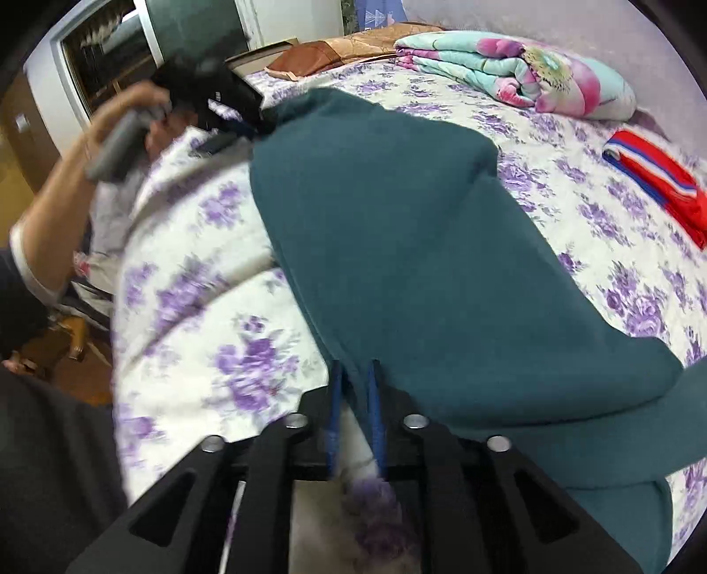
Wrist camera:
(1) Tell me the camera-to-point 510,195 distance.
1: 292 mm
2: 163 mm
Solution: 2
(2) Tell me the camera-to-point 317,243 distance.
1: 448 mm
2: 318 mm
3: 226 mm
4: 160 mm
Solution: 4
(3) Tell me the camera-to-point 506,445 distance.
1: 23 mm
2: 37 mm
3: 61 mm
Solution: 3
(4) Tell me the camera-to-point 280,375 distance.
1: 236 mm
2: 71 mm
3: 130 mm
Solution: 3
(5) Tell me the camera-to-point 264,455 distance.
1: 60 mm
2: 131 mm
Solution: 1
